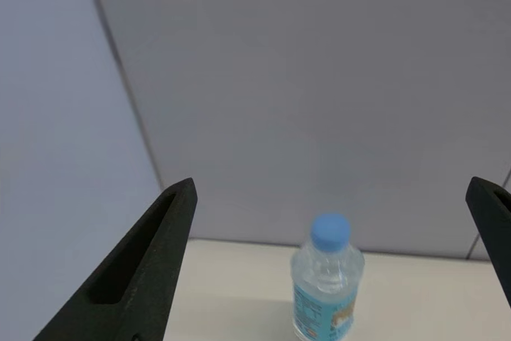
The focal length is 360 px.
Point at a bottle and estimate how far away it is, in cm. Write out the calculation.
Pixel: (327, 261)
Endpoints: (292, 276), (357, 289)
Size in pixels = sqrt((357 - 292)^2 + (289 - 276)^2) = 66 px
True size: about 6.0 cm
Depth = focal length * true size / size in pixels = 360 * 6.0 / 66 = 32.7 cm
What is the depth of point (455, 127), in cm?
36.3
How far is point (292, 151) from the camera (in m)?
0.403
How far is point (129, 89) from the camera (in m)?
0.375
